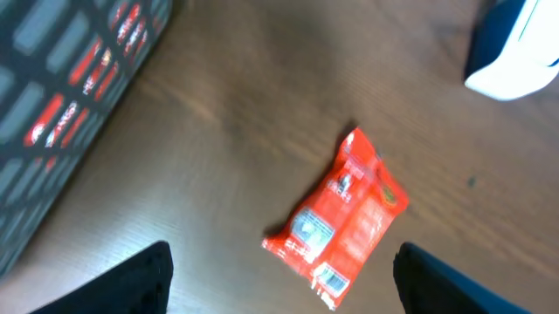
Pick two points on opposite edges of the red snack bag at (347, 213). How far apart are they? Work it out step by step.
Physical size ≈ 16.0 cm
Edges: (299, 274), (385, 167)
Size in pixels = √((385 - 299)² + (274 - 167)²) = 137 px
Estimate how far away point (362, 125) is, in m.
0.35
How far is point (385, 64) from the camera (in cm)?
36.1
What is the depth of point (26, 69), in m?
0.11
